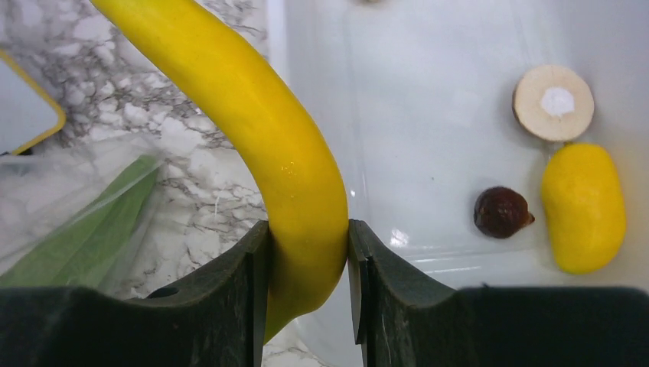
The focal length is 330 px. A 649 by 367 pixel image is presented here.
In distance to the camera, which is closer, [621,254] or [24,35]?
[621,254]

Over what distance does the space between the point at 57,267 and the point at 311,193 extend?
405 millimetres

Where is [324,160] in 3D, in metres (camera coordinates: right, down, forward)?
(-0.001, -0.010, 0.126)

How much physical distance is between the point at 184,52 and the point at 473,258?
0.322 m

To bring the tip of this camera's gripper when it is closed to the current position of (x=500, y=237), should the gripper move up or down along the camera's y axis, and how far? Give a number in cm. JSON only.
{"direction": "down", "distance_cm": 3.0}

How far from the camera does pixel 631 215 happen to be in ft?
0.937

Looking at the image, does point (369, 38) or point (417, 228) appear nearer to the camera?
point (417, 228)

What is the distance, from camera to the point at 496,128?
356mm

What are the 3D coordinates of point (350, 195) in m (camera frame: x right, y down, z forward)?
(0.026, 0.010, 0.365)

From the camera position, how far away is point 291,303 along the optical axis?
0.452 ft

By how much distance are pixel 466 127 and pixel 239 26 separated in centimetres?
30.1

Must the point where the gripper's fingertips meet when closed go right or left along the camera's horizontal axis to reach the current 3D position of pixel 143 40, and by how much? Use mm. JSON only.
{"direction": "left", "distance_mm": 57}

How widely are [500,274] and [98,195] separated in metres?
0.464

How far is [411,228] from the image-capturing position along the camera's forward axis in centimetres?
35.0

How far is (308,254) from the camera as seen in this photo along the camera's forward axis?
13.0cm

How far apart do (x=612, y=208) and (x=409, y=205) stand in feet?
0.572

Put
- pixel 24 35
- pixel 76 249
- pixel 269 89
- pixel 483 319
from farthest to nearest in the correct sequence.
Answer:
pixel 24 35
pixel 76 249
pixel 269 89
pixel 483 319

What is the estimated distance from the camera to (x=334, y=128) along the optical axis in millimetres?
379

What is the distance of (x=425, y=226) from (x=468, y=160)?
86 millimetres

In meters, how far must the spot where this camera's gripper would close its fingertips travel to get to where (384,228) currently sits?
0.217

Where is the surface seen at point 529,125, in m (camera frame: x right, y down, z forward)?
(0.196, -0.058, 0.318)

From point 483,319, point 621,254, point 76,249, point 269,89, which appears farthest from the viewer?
point 76,249

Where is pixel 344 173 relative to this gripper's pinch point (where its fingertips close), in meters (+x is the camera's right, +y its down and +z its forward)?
(0.026, -0.032, 0.220)

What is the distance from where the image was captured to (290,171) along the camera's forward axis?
120 millimetres

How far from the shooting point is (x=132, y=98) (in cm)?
41.6

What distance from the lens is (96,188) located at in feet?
1.315

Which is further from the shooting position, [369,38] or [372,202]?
[369,38]
